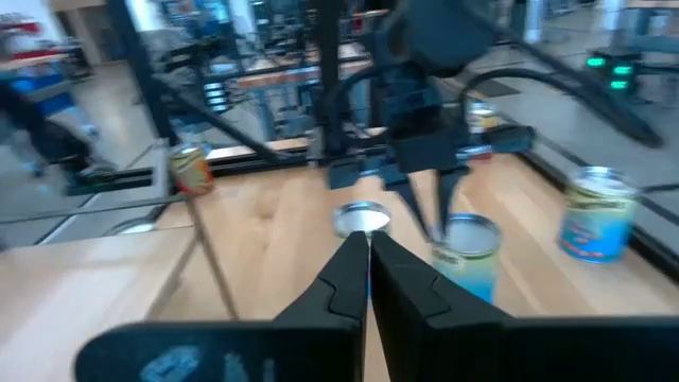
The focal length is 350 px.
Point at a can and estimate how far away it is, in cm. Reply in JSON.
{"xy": [602, 194], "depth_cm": 38.3}
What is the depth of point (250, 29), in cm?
233.3
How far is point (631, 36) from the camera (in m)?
3.168
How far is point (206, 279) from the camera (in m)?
0.489
